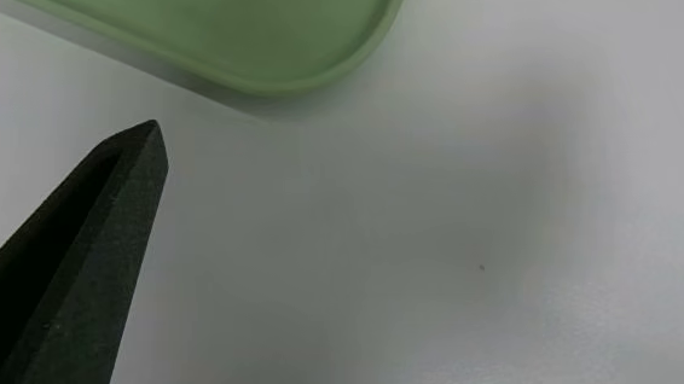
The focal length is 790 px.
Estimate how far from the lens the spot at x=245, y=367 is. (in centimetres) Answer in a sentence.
The z-distance from the camera to the spot at x=245, y=367 is 21.1 cm.
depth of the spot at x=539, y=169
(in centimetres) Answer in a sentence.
The distance between the lens and the spot at x=539, y=169 is 21.5 cm.
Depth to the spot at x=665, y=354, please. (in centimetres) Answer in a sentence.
The camera sees the spot at x=665, y=354 at a depth of 20.8 cm.
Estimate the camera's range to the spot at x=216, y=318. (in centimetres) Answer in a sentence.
In camera coordinates, the spot at x=216, y=318 has a depth of 21.3 cm.
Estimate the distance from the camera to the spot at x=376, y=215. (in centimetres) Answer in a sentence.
Measured from the camera, the spot at x=376, y=215 is 21.5 cm away.
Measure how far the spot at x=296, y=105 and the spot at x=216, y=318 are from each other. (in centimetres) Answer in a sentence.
Going straight from the spot at x=296, y=105 to the spot at x=216, y=318 covers 6.2 cm.
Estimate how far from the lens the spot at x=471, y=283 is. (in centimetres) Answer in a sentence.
Measured from the camera, the spot at x=471, y=283 is 21.2 cm away.
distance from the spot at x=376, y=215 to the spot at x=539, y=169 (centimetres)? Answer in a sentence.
In the real scene, the spot at x=376, y=215 and the spot at x=539, y=169 are separated by 4.7 cm, point to point.
